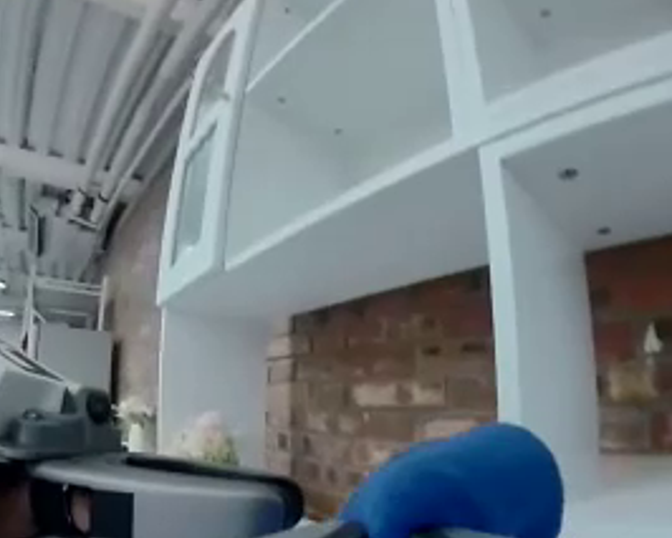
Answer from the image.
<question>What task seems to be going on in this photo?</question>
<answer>The task isn't clear, as the camera is just looking up at a shelving unit and nothing is visibly being handled.</answer>
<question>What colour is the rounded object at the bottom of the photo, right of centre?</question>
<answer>The rounded object is blue.</answer>
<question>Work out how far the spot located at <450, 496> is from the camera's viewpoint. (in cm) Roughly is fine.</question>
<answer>10</answer>
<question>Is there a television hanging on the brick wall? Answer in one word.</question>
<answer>No</answer>
